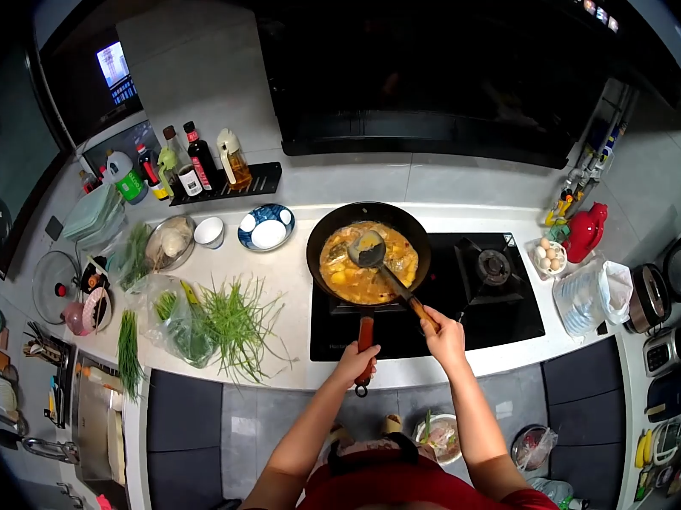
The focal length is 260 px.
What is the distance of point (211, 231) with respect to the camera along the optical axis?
2.863 feet

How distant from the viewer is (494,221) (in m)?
0.917

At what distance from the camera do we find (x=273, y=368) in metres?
0.675

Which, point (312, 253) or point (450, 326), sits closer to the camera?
point (450, 326)

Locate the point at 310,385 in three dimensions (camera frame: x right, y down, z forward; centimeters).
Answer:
(-8.5, 35.4, 64.8)

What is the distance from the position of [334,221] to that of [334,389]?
48.5 cm

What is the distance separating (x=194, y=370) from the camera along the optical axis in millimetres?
659

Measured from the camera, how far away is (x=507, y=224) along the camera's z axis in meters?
0.916

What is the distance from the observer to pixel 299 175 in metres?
0.829

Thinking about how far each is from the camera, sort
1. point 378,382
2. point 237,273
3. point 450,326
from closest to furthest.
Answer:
point 450,326 < point 378,382 < point 237,273

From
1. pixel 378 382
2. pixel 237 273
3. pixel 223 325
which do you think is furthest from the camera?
pixel 237 273

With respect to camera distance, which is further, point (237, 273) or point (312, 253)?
point (237, 273)

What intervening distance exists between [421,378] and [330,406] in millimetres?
338

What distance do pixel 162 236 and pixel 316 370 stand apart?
0.810 m

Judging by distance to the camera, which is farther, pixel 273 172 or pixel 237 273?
pixel 237 273

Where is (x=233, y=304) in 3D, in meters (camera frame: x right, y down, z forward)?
(-0.338, 0.157, 0.771)

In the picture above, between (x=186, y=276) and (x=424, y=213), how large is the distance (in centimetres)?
90.5

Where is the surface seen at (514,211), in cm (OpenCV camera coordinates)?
(71.4, -18.3, 89.8)

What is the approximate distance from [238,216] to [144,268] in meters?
0.437

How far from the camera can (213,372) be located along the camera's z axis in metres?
0.660

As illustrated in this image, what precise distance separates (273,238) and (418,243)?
1.638 ft

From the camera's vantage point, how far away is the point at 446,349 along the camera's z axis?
0.402 metres

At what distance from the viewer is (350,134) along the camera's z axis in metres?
0.621
